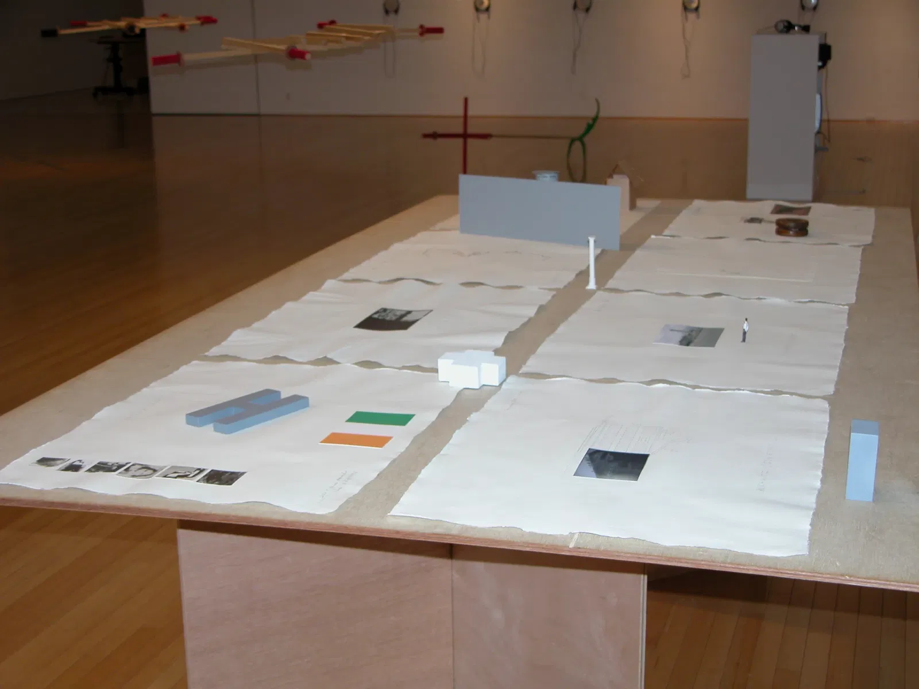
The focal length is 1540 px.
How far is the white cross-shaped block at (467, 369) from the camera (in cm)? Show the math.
Edge pixels: (437, 370), (506, 368)
True span ≈ 12.5 cm
Span in pixels = sqrt((506 - 437)^2 + (370 - 368)^2) = 69 px
Distance from the camera = focal length * true span / span in pixels = 1540 * 12.5 / 69 = 279.0 cm
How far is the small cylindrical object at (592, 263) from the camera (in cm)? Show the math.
Edge pixels: (591, 236), (591, 290)
True span ≈ 12.6 cm
Span in pixels = 290 - 236 = 54 px
Distance from the camera = focal length * true span / span in pixels = 1540 * 12.6 / 54 = 359.3 cm
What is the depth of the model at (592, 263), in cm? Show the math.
Edge pixels: (591, 235), (591, 290)
True span ≈ 12.7 cm
Span in pixels = 290 - 235 = 55 px
Distance from the camera = focal length * true span / span in pixels = 1540 * 12.7 / 55 = 355.6 cm
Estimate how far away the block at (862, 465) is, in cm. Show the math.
Edge pixels: (866, 420), (858, 500)
True span ≈ 11.5 cm
Span in pixels = sqrt((866 - 858)^2 + (500 - 420)^2) = 80 px
Distance from the camera = focal length * true span / span in pixels = 1540 * 11.5 / 80 = 221.4 cm
